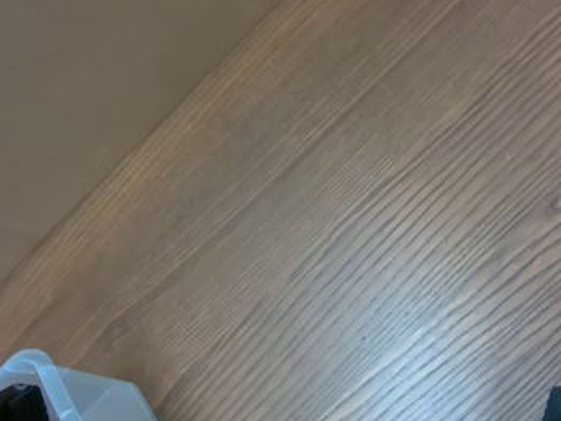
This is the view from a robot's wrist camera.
the spot at x=446, y=405 vs the spot at x=212, y=335 farther: the spot at x=212, y=335
the spot at x=319, y=240 vs the spot at x=158, y=106 farther: the spot at x=158, y=106
camera range to the spot at x=383, y=65: 0.534 metres
